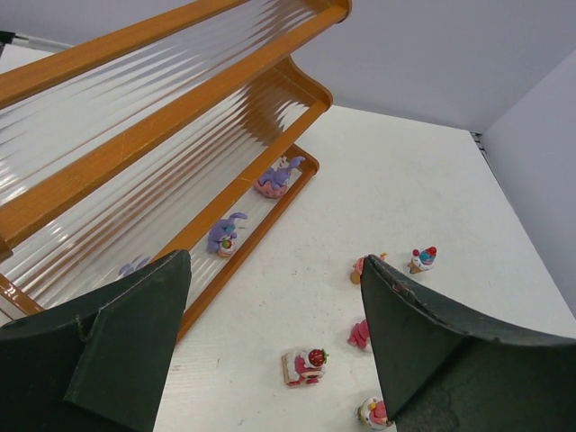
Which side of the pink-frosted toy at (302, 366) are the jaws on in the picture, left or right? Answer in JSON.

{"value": "left"}

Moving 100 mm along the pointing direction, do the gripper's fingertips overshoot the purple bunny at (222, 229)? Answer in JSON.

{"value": false}

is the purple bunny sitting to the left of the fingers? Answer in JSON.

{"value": true}

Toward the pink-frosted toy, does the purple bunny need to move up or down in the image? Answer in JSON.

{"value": "down"}

